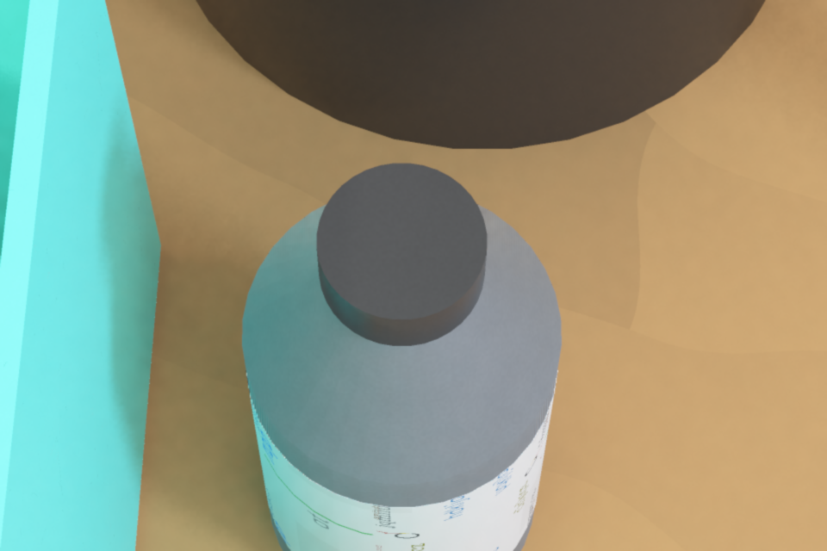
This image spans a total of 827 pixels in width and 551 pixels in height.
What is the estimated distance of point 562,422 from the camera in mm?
576

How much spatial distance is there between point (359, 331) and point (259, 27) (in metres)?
0.16

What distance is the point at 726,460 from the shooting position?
0.57 m

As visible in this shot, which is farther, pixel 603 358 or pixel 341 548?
pixel 603 358

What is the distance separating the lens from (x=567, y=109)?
1.923 feet

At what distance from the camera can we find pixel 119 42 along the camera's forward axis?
0.61 meters

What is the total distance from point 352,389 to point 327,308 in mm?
16

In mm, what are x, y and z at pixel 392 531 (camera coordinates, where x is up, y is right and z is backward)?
(-51, -4, -492)

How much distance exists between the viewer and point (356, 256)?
1.421 feet

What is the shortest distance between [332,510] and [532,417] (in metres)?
0.05

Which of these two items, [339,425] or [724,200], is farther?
[724,200]

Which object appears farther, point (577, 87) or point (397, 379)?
point (577, 87)

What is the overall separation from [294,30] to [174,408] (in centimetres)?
9.2

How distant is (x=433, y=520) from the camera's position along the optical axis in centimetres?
48.7

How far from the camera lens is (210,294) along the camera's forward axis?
1.927ft

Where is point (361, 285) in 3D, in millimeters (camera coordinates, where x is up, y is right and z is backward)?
(-2, -9, -431)

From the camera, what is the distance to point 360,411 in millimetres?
455
